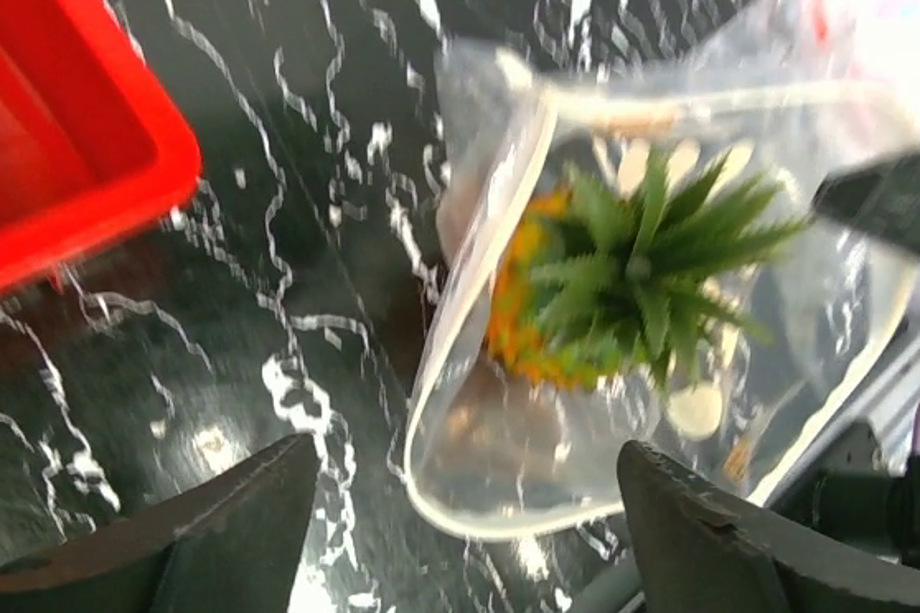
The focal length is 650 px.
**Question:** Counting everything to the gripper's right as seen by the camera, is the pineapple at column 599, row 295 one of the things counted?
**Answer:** yes

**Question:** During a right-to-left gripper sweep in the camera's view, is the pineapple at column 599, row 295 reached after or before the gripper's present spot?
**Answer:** before

